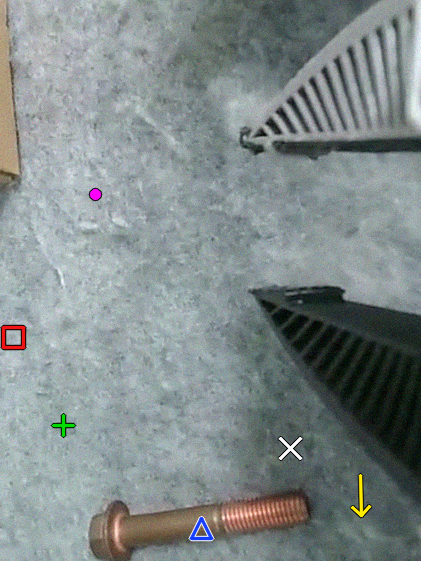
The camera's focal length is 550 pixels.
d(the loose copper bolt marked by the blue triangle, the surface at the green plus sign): 6.5 centimeters
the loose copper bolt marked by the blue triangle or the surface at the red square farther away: The surface at the red square
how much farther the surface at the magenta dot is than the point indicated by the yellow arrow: 3.3 centimeters
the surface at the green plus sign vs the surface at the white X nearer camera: The surface at the white X
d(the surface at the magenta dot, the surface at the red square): 6.7 centimeters
